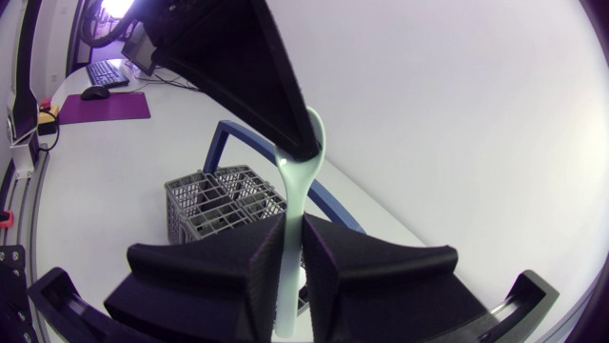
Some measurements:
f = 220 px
distance camera the pale green utensil at [305, 166]
[A] 10 cm [B] 5 cm
-> A
What is the true 3D distance from the pale green utensil at [305, 166] to the spot at pixel [265, 41]?
[A] 6 cm [B] 27 cm [C] 10 cm [D] 16 cm
-> A
Tell me how far into the scene the spot at pixel [265, 41] sits, measured from the camera.
[A] 4 cm [B] 12 cm [C] 7 cm [D] 2 cm
-> C
farther from camera: the spot at pixel [380, 117] or the spot at pixel [233, 58]?
[A] the spot at pixel [233, 58] [B] the spot at pixel [380, 117]
-> B
Which is nearer to the camera, would you say: the spot at pixel [212, 79] or the spot at pixel [452, 171]?
[A] the spot at pixel [212, 79] [B] the spot at pixel [452, 171]
-> A
What's the camera depth reading for the spot at pixel [145, 141]?
[A] 47 cm [B] 76 cm [C] 123 cm
-> A
What's the range from the camera to the spot at pixel [410, 215]?
[A] 123 cm [B] 62 cm
-> B
